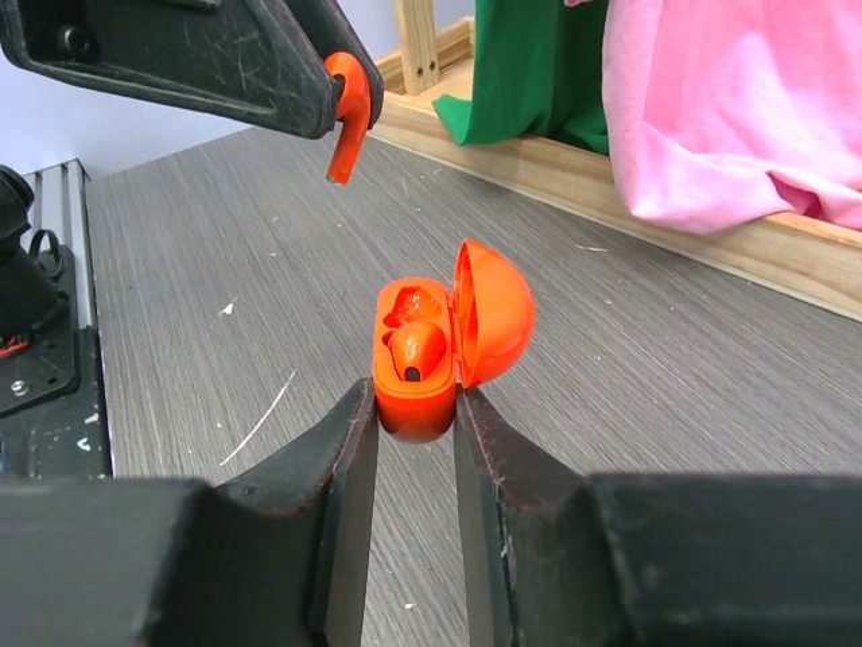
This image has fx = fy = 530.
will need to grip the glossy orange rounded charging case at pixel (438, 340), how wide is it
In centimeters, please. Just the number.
4.5

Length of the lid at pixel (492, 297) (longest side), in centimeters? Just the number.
3.2

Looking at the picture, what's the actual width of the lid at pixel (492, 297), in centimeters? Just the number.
2.1

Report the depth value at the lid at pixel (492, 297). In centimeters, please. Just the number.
12.1

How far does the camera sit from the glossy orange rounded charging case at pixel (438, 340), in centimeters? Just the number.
12.7

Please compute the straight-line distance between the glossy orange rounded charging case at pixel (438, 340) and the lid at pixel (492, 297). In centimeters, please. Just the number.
1.7

